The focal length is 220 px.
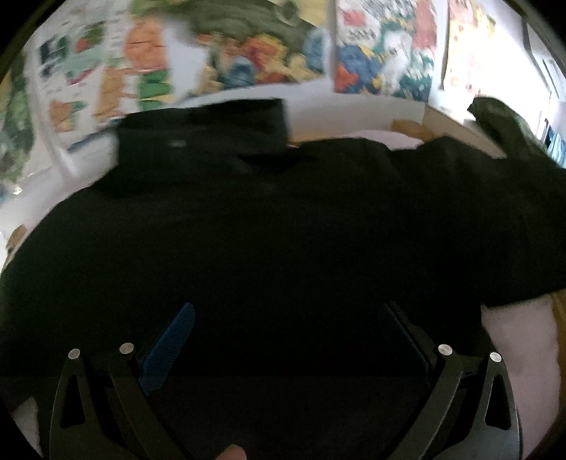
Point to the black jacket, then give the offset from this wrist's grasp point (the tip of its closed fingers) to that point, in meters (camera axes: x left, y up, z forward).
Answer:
(283, 248), offset (0.000, 0.027, 0.058)

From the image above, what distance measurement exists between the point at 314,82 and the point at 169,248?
0.34 metres

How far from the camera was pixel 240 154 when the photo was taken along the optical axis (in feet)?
0.77

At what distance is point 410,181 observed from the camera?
0.20 m

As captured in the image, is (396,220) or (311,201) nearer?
(396,220)

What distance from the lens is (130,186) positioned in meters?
0.21

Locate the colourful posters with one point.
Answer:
(248, 53)

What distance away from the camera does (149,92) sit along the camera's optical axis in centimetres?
23.7

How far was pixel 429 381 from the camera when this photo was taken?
52 millimetres

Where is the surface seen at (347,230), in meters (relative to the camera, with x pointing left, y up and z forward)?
(-0.059, 0.007, 0.193)

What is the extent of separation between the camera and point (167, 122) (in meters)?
0.21

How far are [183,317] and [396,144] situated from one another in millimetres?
329

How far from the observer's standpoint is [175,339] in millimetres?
88

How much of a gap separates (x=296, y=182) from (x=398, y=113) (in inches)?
13.44

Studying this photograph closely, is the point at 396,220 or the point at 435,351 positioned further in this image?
the point at 396,220

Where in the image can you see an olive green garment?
(502, 120)

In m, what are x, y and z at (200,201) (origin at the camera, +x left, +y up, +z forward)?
(0.092, 0.041, 0.222)

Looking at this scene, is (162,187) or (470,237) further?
(162,187)

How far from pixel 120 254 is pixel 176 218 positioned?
2.87 inches

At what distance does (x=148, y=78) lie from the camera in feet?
0.72
